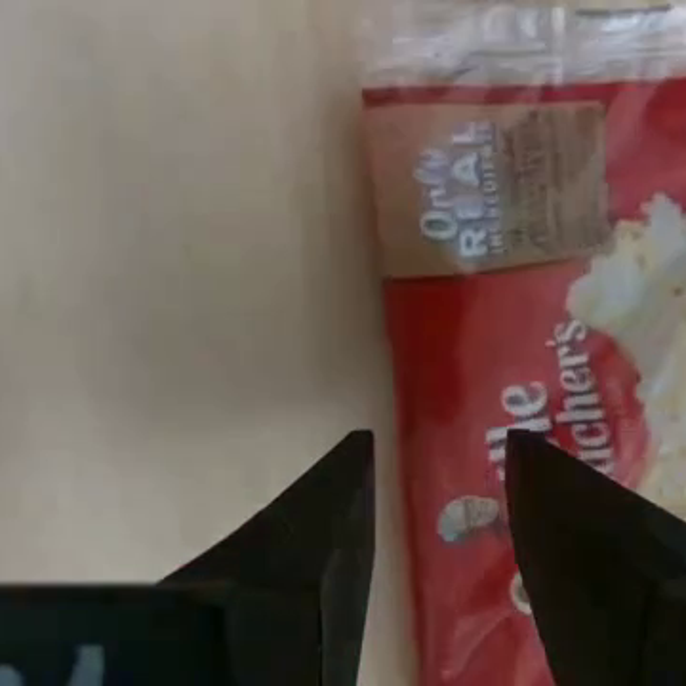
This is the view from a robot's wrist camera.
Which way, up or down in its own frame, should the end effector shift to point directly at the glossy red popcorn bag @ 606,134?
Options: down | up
up
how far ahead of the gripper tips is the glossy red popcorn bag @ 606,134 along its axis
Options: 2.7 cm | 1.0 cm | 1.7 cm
2.7 cm
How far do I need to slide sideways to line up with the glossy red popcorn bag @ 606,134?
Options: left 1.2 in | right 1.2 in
right 1.2 in
